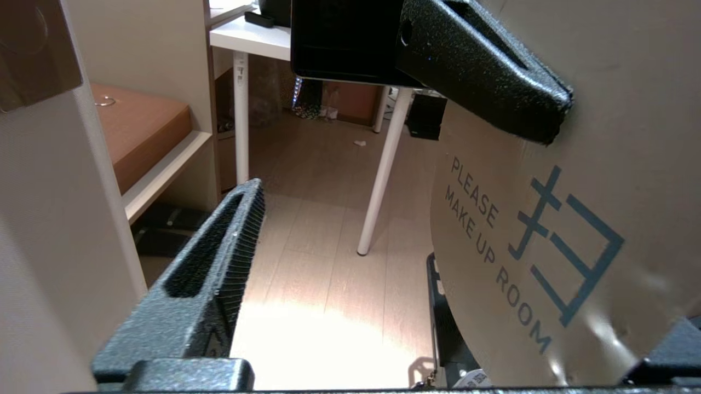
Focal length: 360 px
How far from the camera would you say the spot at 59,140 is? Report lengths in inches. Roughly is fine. ~12 in.
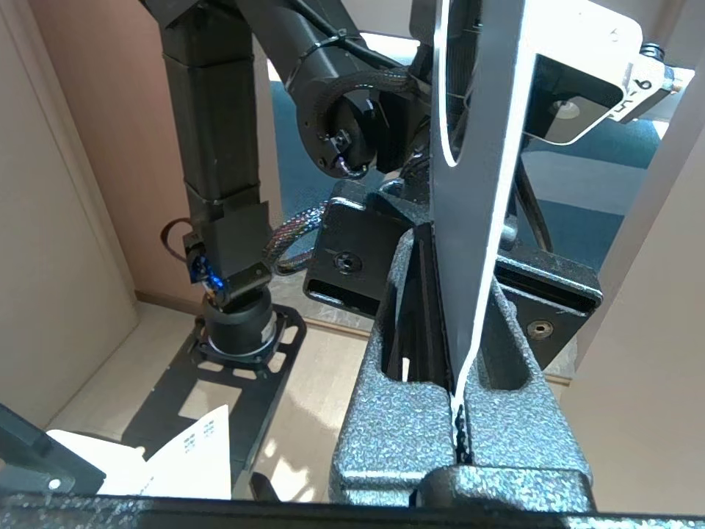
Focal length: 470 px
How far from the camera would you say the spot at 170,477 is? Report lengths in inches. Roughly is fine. ~13 in.
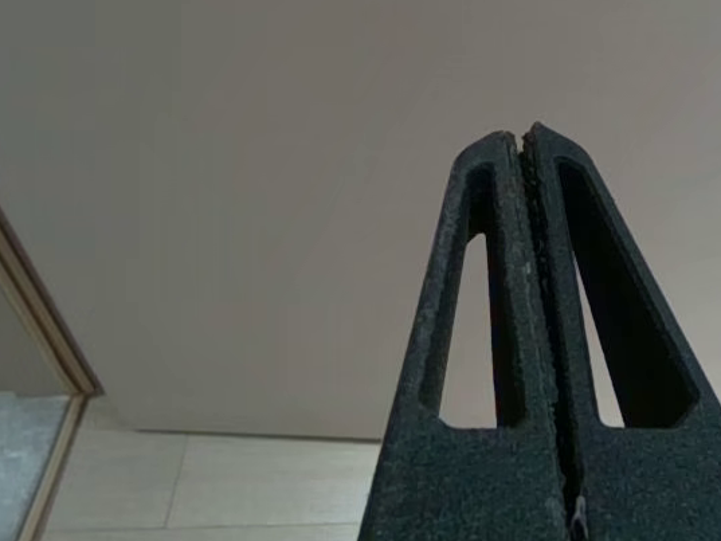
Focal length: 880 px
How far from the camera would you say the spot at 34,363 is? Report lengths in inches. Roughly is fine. ~40 in.
